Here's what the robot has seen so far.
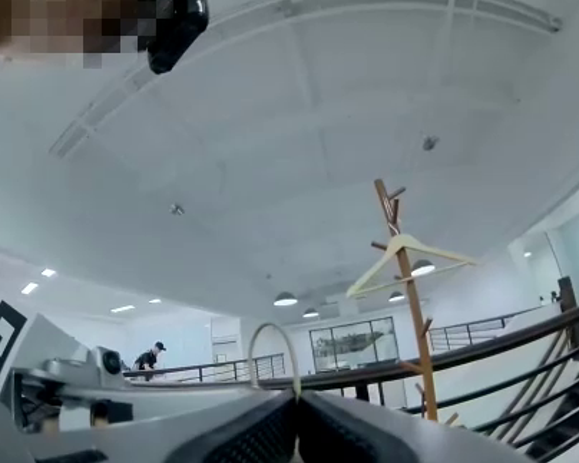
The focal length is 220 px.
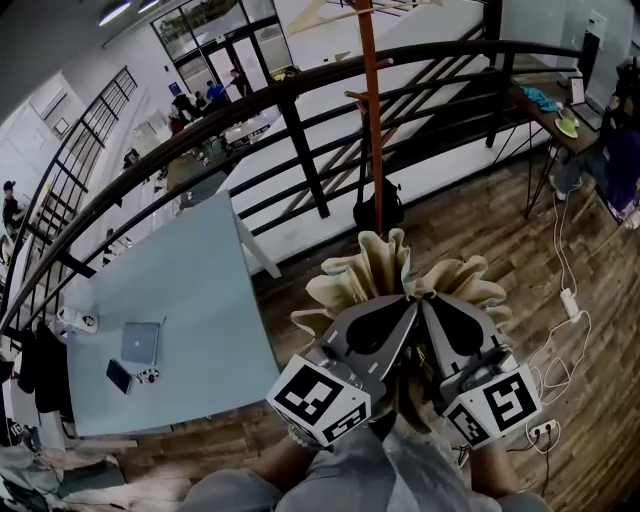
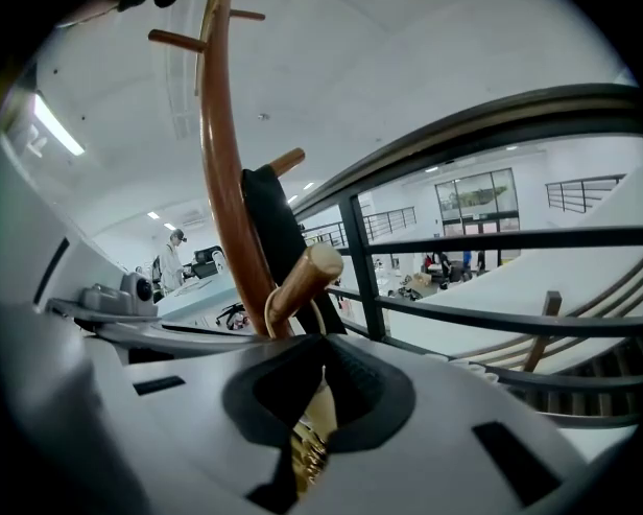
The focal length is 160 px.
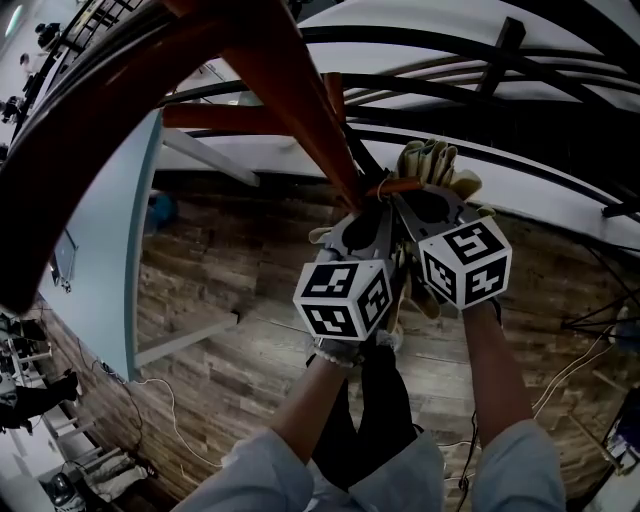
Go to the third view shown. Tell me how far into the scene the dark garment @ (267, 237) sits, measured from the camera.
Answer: I'd estimate 0.12 meters.
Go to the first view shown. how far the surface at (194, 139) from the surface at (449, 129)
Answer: 3.24 meters or so.
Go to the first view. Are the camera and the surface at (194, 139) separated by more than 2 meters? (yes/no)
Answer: yes
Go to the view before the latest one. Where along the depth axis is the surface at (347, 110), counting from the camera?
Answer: Somewhere near 2.41 meters.
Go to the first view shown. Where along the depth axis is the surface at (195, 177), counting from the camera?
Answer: 2.87 meters.
